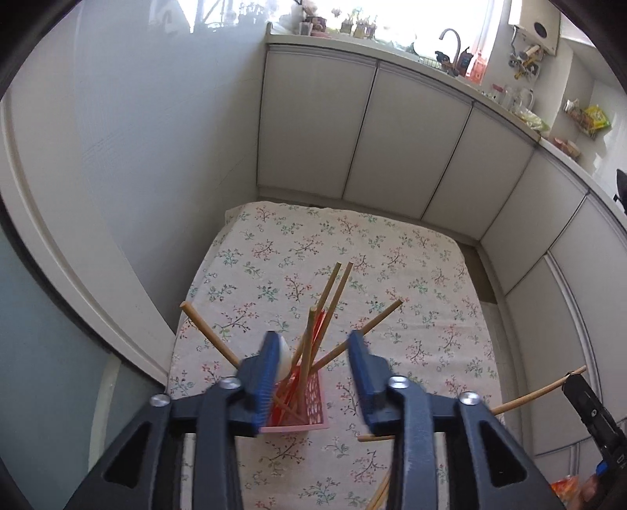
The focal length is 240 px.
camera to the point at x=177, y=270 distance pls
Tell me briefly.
The point at x=177, y=270 sits about 518 mm away.

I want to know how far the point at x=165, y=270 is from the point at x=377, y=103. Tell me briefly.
Roughly 874 mm in a straight line.

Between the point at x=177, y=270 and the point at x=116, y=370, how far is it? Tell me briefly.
About 378 mm.

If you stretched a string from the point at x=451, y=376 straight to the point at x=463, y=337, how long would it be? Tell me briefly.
That's roughly 104 mm.

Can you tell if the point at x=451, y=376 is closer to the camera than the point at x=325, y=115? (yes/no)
yes

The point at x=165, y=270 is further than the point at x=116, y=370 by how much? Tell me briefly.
That's about 285 mm.

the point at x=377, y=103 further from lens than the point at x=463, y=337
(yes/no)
yes

